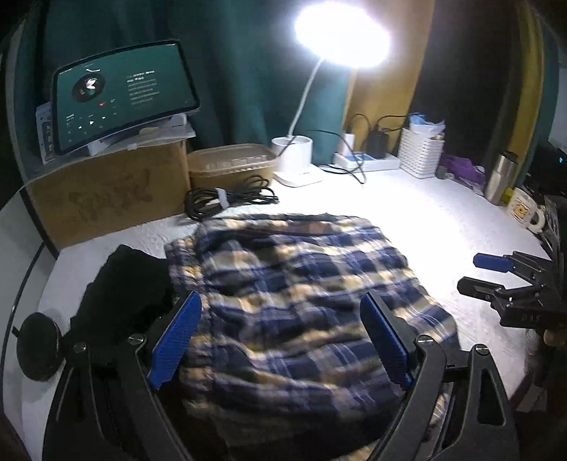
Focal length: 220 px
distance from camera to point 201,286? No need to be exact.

Estimated at 0.14 m.

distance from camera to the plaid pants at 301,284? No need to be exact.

Estimated at 0.17 m.

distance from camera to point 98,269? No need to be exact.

Estimated at 0.22 m.

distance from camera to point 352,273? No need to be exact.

Estimated at 0.19 m.

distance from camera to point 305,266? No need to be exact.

Estimated at 0.18 m.

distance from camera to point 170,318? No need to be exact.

Estimated at 0.08 m.

